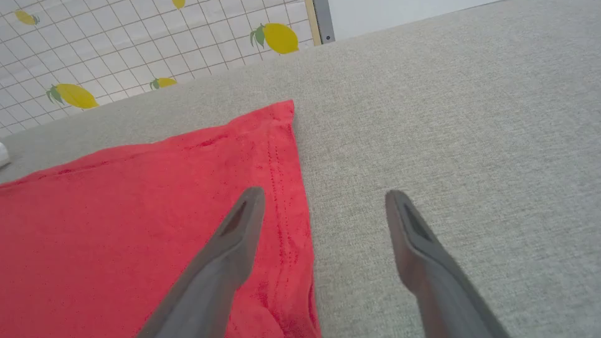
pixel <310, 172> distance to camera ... 186 millimetres
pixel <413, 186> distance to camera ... 162 millimetres
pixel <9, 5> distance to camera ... 638 millimetres
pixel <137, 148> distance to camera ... 237 millimetres
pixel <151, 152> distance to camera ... 230 millimetres
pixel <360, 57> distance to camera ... 273 millimetres
